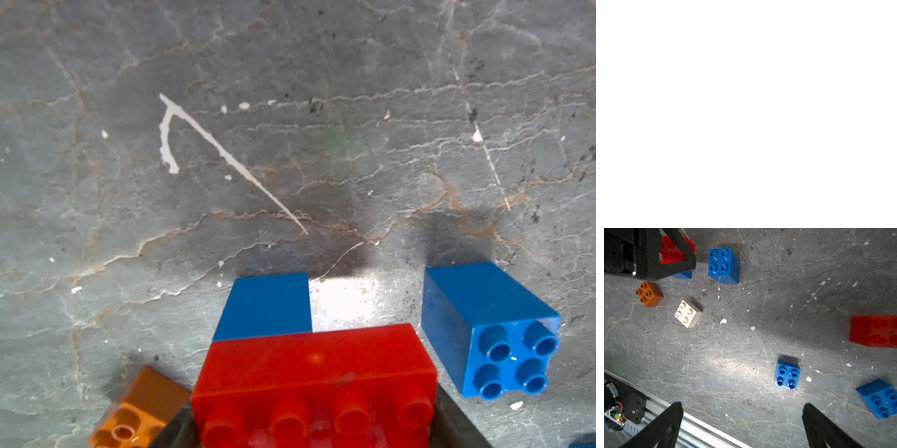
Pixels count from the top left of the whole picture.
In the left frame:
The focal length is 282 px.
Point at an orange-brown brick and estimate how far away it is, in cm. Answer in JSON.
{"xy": [139, 403], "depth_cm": 12.3}
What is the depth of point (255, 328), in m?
0.09
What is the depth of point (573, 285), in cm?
13.8
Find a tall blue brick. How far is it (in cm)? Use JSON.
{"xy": [480, 304], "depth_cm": 10.2}
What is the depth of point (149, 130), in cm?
10.0
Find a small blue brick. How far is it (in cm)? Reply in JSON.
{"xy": [267, 308], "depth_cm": 10.2}
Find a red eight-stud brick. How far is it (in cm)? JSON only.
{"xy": [312, 368], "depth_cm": 7.3}
